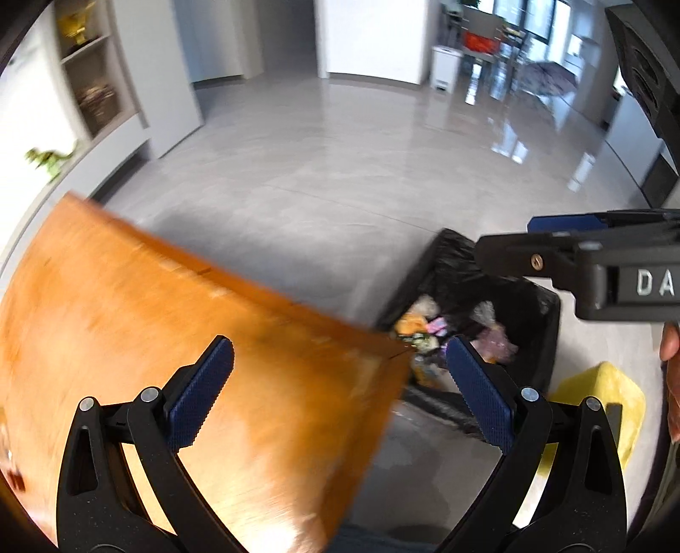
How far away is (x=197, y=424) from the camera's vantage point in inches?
2.56

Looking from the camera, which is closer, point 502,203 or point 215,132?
point 502,203

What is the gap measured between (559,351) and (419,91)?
182.5cm

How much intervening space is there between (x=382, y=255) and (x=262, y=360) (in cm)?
60.3

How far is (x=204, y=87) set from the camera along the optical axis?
192.5 cm

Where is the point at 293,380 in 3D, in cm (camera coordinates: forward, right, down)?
(15.5, -3.0, 6.8)

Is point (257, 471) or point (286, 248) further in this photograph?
point (286, 248)

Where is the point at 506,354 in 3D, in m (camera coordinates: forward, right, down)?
(0.486, 0.374, 0.185)

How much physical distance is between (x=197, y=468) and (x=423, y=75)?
2.231 metres

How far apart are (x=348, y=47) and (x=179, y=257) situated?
2.031m

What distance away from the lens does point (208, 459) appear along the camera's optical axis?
12.2 centimetres

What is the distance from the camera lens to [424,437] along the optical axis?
0.475 meters

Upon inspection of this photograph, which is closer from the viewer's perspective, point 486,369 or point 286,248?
point 486,369

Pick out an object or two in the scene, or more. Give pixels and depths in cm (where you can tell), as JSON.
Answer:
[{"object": "trash", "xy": [421, 326], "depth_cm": 57.0}, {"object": "orange wooden table", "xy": [127, 297], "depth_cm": 18.5}, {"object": "yellow cloth", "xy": [603, 391]}]

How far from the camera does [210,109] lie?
1.462 m

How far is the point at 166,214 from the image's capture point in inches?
34.25

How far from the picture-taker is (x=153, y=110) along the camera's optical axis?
913mm

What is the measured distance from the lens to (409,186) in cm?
89.1
